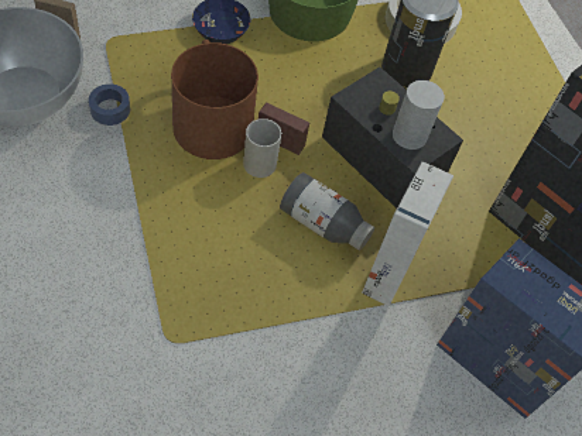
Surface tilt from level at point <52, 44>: 60°
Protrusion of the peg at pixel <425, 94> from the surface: 0.067 m
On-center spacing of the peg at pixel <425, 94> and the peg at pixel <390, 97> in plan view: 0.043 m
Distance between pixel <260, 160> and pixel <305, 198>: 0.076 m
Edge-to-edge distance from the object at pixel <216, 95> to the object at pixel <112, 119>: 0.054 m
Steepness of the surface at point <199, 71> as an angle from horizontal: 90°
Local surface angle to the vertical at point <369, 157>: 0°
